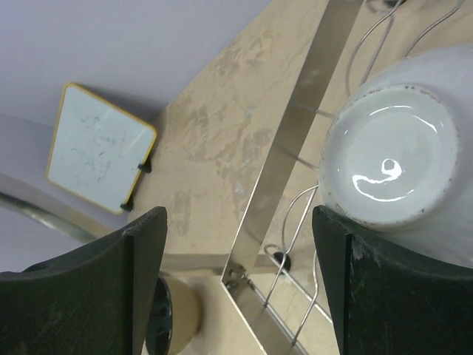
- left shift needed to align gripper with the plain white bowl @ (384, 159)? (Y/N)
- N
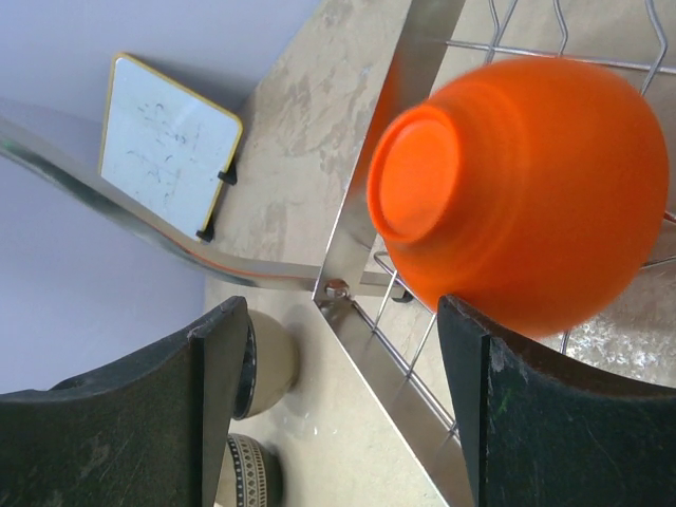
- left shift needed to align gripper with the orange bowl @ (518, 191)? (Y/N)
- N
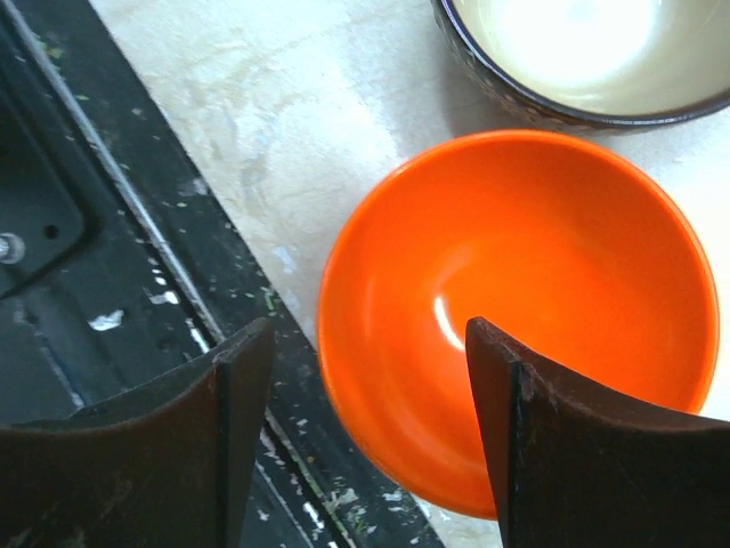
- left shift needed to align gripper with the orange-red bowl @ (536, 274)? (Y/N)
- N
